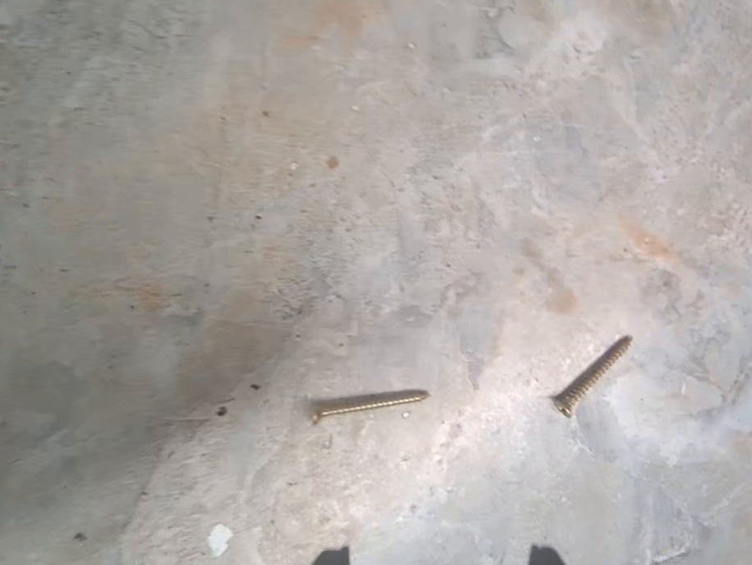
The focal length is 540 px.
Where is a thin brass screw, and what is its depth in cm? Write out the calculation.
Pixel: (364, 402)
Endpoints: (313, 413), (423, 390)
Apparent size = √((423 − 313)² + (413 − 390)²) = 112 px
Actual size ≈ 3.8 cm
Depth = focal length × actual size / apparent size = 540 × 3.8 / 112 = 18.3 cm
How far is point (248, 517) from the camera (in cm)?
17.6
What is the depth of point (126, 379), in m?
0.167
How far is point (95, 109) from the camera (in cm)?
16.4
